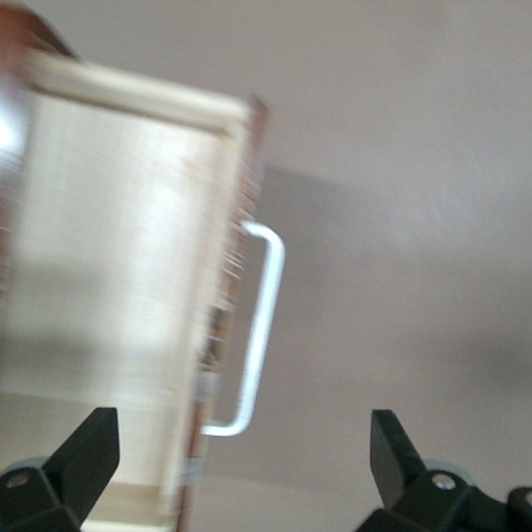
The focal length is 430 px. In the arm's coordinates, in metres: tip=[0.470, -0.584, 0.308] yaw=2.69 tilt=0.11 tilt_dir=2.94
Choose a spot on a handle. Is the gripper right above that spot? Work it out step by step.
Handle: pixel (274, 259)
Where the gripper would land: (233, 309)
Gap right in the image ≈ 0.047 m
Gap up in the image ≈ 0.055 m
Image right, in the arm's axes = (cos(yaw), sin(yaw)) = (cos(2.69), sin(2.69)) = (-0.900, 0.436)
Image up, in the arm's axes = (-sin(yaw), cos(yaw)) = (-0.436, -0.900)
Move = gap right · image right + gap up · image up = 0.047 · (-0.900, 0.436) + 0.055 · (-0.436, -0.900) = (-0.066, -0.029) m
Target = tip + move = (0.470, -0.584) + (-0.066, -0.029) = (0.404, -0.613) m
Length of the move = √((-0.066)² + (-0.029)²) = 0.072 m
Lined up (within 0.02 m)? 0.072 ≥ 0.02, so no
